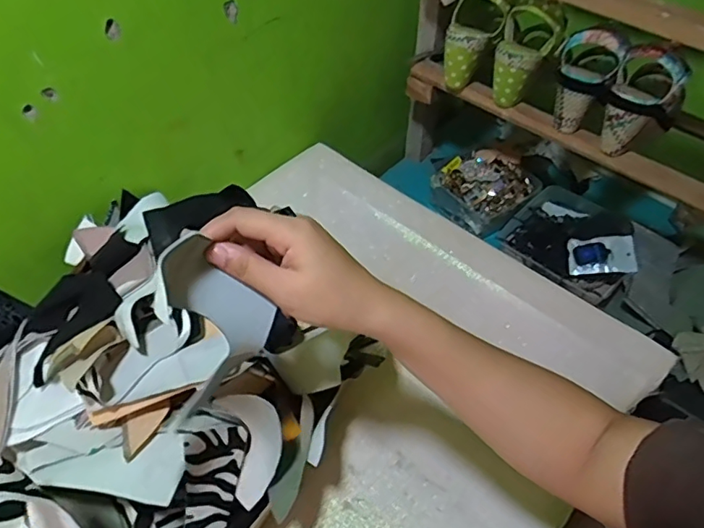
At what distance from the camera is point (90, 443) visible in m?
0.46

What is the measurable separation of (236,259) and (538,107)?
2.013 ft

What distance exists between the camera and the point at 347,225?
0.81m

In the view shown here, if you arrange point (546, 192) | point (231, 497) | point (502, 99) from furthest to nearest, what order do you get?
point (546, 192) → point (502, 99) → point (231, 497)

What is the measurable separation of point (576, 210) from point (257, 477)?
2.382 ft

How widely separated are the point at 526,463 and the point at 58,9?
1.825 feet

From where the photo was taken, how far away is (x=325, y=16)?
2.633 ft

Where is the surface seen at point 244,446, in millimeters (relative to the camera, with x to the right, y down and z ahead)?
(-92, 157, 470)

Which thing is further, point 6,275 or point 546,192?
point 546,192

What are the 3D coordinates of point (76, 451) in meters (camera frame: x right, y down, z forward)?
(-0.225, 0.153, 0.453)

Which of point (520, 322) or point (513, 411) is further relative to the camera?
point (520, 322)

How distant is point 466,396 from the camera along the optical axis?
37.1cm

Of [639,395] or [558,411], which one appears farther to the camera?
[639,395]

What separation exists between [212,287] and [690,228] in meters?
0.91

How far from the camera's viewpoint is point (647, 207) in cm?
99.2

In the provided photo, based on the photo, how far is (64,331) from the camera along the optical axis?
0.51 m

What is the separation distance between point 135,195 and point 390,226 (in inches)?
13.52

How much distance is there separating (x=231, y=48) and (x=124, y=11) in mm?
144

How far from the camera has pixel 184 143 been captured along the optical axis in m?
0.71

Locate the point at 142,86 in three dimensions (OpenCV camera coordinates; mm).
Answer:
(-235, -199, 619)

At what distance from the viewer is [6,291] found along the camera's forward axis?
23.46 inches

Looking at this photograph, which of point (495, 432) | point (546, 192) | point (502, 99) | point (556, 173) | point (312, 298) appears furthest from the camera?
point (556, 173)

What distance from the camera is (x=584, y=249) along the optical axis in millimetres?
842
